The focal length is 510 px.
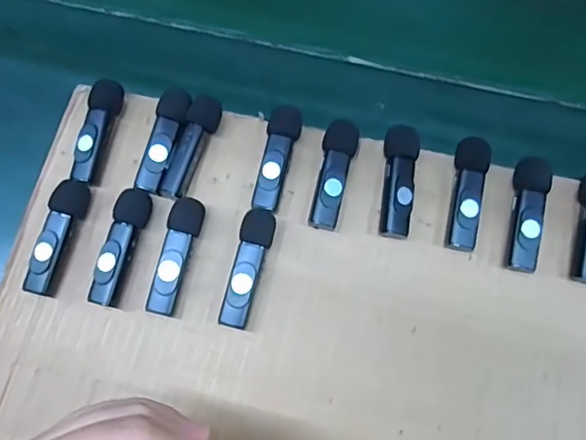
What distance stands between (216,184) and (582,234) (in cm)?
20.7

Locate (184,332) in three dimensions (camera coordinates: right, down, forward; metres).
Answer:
(-0.059, 0.061, 0.283)

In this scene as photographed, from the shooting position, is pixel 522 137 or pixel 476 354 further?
pixel 522 137

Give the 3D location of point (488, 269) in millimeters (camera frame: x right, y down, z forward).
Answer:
(109, 27, 289)

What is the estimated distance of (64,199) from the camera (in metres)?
0.288

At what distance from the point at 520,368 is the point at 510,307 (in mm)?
31

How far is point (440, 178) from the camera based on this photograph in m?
0.303

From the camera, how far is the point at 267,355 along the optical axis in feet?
0.916

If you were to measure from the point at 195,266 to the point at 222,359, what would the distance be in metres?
0.054

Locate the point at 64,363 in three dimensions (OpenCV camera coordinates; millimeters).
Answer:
(-123, 77, 279)

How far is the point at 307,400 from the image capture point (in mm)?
274

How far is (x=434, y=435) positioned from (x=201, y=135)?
0.672ft

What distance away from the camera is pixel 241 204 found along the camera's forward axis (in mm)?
301

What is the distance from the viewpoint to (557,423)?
0.879 ft

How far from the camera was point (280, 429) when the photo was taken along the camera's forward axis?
0.270 meters

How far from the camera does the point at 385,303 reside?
0.285 meters

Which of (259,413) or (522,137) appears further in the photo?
(522,137)

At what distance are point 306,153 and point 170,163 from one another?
0.264 ft

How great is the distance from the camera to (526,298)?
28.3 centimetres
